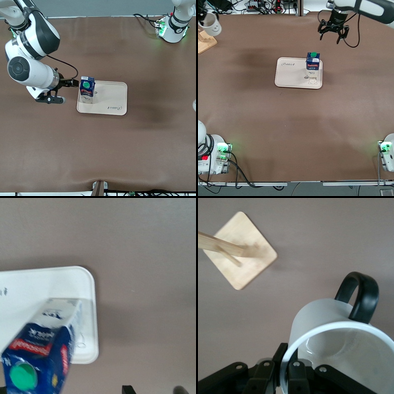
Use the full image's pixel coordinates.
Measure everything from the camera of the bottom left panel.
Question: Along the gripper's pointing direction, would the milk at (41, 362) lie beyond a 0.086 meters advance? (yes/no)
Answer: No.

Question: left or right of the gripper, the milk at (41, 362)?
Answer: Looks like left.

